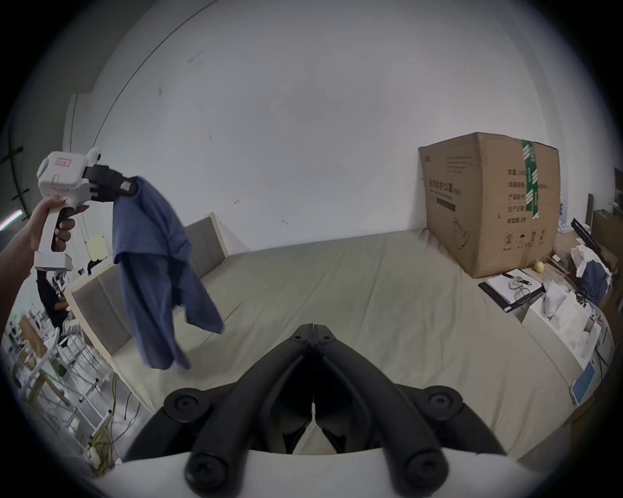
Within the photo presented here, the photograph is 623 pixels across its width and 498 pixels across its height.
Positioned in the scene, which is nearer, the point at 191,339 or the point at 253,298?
the point at 191,339

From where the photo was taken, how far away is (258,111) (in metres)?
0.962

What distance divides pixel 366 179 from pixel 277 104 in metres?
0.744

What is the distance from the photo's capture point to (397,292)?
56.8cm

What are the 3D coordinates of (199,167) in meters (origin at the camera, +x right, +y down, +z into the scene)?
(-0.894, -0.650, 1.204)

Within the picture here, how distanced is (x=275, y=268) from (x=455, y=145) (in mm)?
1009

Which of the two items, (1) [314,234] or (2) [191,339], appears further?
(1) [314,234]

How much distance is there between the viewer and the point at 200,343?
52.2 centimetres

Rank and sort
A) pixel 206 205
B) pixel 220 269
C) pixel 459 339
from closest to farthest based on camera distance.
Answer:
pixel 459 339
pixel 220 269
pixel 206 205

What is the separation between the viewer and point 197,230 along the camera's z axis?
1.155 m

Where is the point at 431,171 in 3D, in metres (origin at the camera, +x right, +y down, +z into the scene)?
(0.631, -0.407, 0.782)

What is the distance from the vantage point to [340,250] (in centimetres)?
99.7

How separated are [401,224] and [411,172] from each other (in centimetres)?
33.3

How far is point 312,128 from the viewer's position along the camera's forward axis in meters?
0.960

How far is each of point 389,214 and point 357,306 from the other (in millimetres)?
734

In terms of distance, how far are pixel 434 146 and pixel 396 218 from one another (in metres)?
0.506

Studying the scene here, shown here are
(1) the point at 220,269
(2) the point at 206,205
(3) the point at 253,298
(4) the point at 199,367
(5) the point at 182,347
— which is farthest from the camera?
(2) the point at 206,205

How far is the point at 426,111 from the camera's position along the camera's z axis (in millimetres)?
749

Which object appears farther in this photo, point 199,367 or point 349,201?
point 349,201

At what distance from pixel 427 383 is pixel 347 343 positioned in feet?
0.744

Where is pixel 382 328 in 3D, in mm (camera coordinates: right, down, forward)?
(192, 215, 449)

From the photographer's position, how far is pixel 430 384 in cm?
26.0

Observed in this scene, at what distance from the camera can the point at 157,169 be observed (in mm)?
1282
